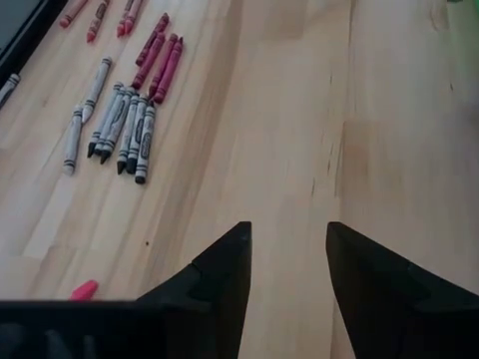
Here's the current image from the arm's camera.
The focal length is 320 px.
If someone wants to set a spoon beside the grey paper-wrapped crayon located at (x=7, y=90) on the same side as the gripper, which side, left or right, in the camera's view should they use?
Right.

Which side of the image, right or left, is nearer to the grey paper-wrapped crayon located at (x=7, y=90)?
Left.

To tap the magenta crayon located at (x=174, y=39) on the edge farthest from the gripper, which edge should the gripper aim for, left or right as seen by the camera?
Left.

